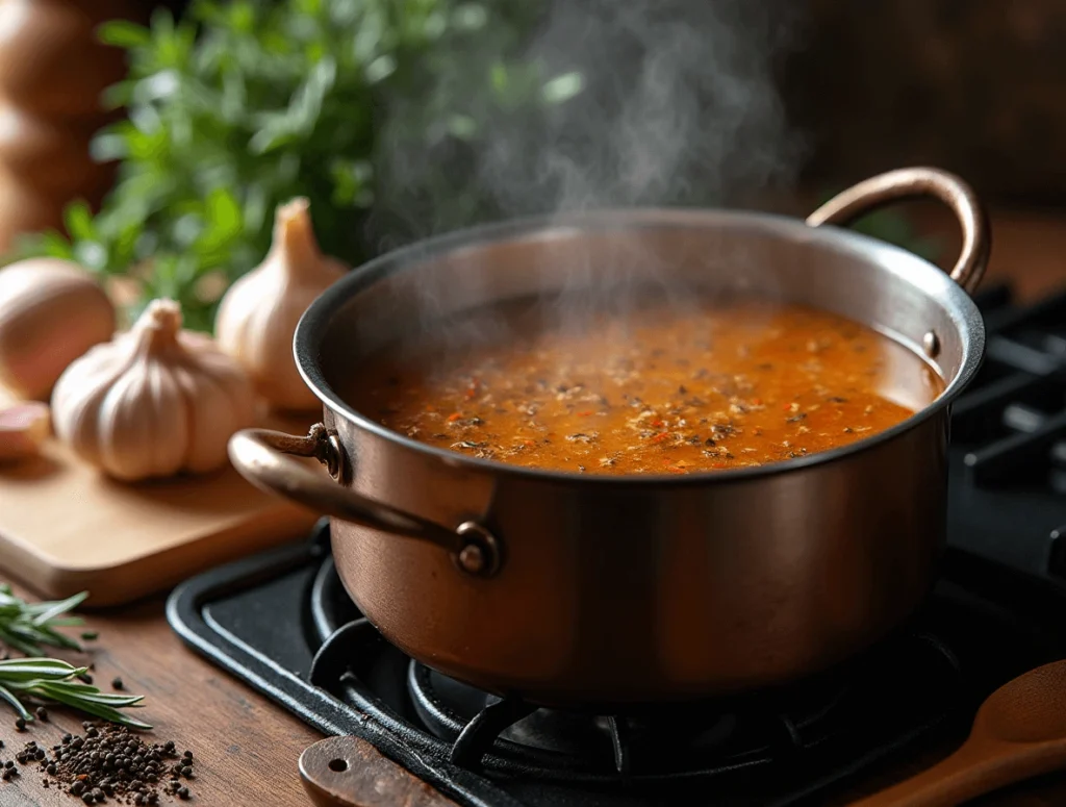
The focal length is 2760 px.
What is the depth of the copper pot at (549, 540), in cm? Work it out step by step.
Edges: (229, 459), (983, 354)
Physical size: about 18.9 cm
Apparent size = sqrt((983 - 229)^2 + (459 - 354)^2) = 761 px
Depth = focal length * physical size / apparent size = 2760 * 18.9 / 761 = 68.5 cm
